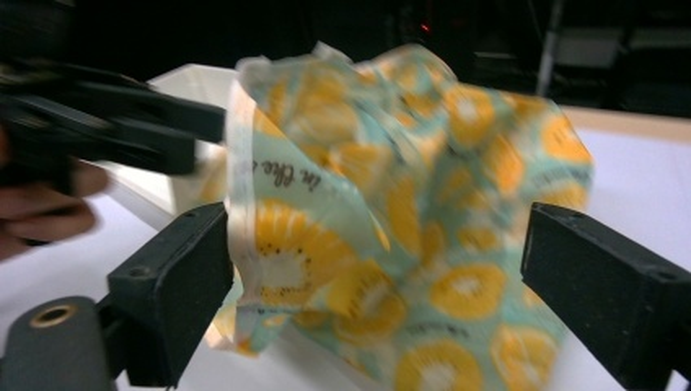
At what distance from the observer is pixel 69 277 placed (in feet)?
1.095

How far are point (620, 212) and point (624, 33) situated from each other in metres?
0.822

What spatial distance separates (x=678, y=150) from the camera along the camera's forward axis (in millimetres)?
349

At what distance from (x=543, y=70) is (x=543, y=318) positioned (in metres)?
1.638

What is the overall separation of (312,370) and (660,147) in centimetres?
40.0

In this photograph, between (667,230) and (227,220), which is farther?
(667,230)

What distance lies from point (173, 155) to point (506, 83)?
206.1cm

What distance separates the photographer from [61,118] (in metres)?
0.170

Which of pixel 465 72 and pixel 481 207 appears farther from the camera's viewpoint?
pixel 465 72

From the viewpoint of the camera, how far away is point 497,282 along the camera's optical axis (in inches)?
8.14

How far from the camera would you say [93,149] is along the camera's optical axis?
174 mm

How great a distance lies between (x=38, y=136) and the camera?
166mm

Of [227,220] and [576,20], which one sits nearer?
[227,220]

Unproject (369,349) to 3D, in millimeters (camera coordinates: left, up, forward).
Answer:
(-14, -91, 209)

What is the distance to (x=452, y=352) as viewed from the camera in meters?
0.191

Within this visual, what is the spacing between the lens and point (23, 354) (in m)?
0.049

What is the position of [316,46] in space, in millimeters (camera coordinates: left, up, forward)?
(129, 686, 1631)

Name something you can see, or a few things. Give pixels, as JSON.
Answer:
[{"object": "cloth", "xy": [391, 188]}]
